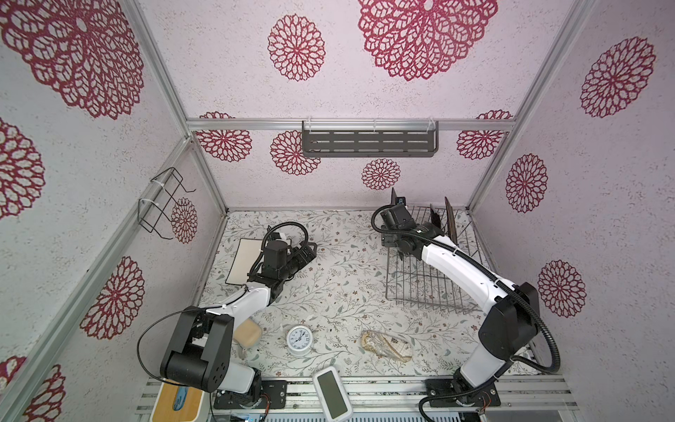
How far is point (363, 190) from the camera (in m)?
1.22
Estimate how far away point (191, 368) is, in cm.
43.3
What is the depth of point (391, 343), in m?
0.82
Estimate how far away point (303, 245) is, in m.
0.82
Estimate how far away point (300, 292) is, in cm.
96.7
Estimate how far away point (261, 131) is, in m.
0.98
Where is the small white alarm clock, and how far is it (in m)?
(299, 340), 0.819 m
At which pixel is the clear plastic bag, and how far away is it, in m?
(384, 345), 0.817 m
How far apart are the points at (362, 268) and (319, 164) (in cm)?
47.0
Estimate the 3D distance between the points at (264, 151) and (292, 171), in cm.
14.3
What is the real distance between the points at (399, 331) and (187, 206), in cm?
89.5
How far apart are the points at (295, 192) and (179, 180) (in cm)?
48.0
